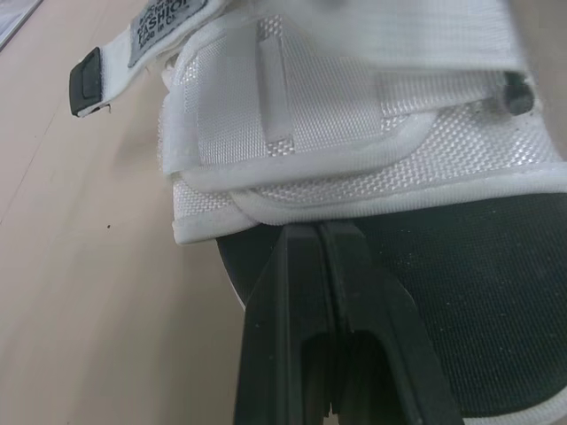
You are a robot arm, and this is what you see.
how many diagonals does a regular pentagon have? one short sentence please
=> a regular pentagon has five diagonals.
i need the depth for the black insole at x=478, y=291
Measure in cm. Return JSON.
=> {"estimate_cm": 7.9}
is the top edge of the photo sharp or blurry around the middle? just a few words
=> blurry, out of focus
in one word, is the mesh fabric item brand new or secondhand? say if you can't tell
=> unknown
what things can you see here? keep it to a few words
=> white mesh fabric item with straps, dark ribbed pad, black gripper, tabletop
